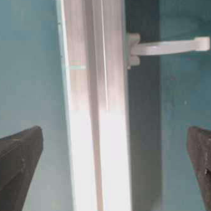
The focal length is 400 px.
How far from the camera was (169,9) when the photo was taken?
0.24 metres

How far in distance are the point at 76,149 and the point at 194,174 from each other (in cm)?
9.5

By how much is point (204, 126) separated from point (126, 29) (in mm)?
80

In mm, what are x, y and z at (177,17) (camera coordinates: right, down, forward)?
(43, -52, 241)

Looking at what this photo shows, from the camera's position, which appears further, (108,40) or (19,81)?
(19,81)

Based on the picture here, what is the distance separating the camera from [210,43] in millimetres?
245

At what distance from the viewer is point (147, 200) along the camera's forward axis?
0.902 ft

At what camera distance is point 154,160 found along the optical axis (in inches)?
10.51

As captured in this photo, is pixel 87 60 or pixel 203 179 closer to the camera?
pixel 203 179

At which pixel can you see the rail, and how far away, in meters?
(95, 85), 0.201 meters

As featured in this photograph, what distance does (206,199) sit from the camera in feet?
0.46

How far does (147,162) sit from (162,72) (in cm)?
6.1

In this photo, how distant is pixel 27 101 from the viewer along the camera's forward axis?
0.851 feet

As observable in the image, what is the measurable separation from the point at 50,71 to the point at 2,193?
134mm

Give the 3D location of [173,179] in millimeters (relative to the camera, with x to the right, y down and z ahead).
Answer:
(46, 50, 270)

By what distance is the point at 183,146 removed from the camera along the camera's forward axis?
0.865 ft

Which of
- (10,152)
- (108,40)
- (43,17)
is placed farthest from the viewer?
(43,17)

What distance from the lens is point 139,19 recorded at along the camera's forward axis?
0.796 feet
